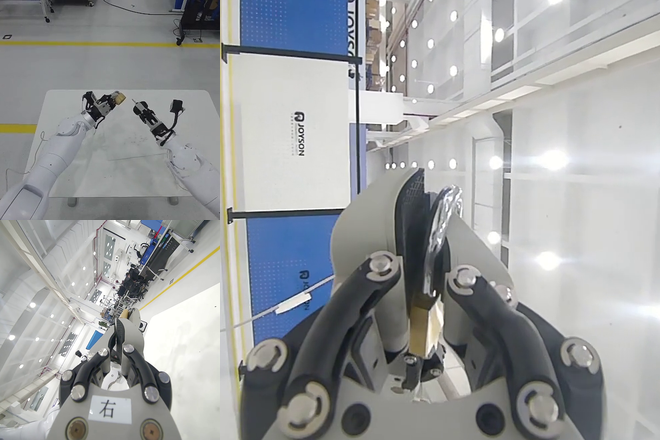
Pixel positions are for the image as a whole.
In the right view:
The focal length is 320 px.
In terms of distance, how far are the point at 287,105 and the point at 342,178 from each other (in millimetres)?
866

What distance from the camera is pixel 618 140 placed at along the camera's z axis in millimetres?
5396

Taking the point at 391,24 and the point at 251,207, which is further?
the point at 391,24

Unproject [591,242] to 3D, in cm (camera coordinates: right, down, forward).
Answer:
(287.6, 43.4, 610.2)

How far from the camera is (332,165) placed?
312.2cm

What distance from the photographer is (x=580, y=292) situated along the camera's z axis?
6.449m

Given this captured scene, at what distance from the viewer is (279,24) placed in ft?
8.947

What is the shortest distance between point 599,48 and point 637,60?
2.378 ft

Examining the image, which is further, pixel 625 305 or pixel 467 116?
pixel 467 116

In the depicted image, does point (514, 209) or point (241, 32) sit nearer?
point (241, 32)

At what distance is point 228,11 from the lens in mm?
2567

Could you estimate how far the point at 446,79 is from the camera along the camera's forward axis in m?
9.871

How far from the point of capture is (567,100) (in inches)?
242.31

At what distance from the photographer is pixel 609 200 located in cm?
569.9

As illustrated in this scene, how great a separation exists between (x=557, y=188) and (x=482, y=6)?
500.9 centimetres

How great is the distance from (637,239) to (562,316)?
94.05 inches

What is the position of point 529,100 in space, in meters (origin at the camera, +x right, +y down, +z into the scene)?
(2.012, -2.678, 7.002)
